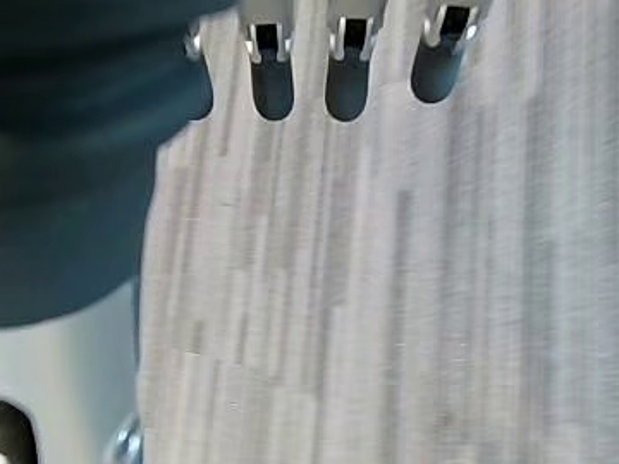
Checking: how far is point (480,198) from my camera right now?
About 70.6 centimetres.

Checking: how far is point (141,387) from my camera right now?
About 99.1 centimetres.

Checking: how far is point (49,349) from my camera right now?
About 6.1 centimetres.

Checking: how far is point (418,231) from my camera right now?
About 74.3 centimetres.

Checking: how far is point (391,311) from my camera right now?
About 74.5 centimetres.

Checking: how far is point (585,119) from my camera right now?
About 65.7 centimetres.

